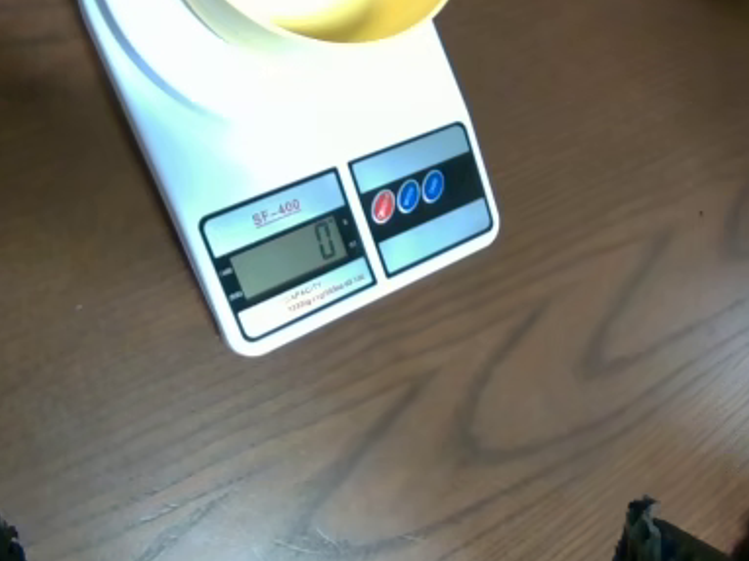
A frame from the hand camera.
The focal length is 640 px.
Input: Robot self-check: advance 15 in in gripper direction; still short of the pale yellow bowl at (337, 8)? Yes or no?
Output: no
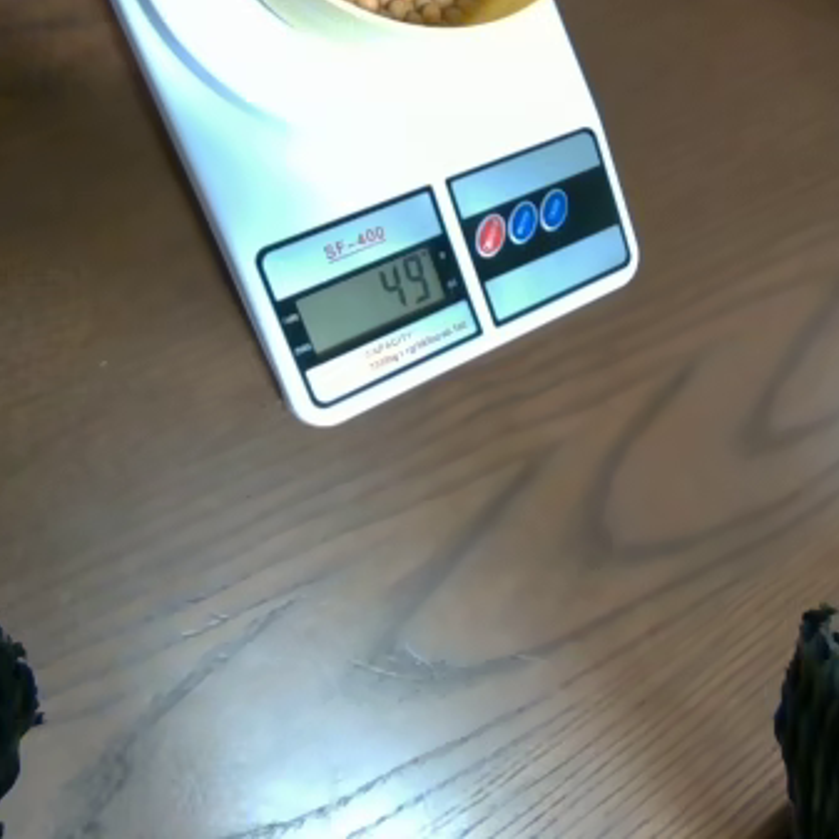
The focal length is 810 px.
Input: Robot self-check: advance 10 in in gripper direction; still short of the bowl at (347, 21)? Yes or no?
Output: no
